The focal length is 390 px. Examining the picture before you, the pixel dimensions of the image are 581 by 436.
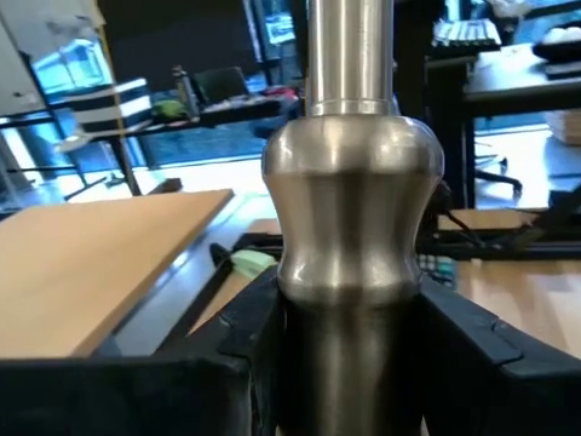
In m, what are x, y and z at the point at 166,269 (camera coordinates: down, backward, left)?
(0.099, -0.754, 0.237)

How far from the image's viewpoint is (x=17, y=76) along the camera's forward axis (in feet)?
9.474

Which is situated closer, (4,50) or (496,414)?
(496,414)

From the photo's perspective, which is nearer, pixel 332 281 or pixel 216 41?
pixel 332 281

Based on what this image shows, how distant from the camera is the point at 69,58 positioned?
9.700ft

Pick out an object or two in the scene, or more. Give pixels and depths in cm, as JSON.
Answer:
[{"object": "stand", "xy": [347, 218], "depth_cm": 7.7}]

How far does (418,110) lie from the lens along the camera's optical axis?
605 mm

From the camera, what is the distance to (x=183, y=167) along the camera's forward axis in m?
3.559

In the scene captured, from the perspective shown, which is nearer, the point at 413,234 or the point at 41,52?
the point at 413,234

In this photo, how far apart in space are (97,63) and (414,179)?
3.442 meters

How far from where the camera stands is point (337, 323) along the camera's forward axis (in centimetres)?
7.8

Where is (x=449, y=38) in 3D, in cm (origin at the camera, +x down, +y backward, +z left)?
(-38.2, -82.2, -33.9)

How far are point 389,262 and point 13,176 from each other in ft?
13.177

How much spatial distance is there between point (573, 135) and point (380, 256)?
2925mm

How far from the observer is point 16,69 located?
9.383ft

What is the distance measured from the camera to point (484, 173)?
216.7 cm

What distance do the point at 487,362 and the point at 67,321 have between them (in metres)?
0.696

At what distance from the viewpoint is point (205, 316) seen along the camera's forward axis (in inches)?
26.94
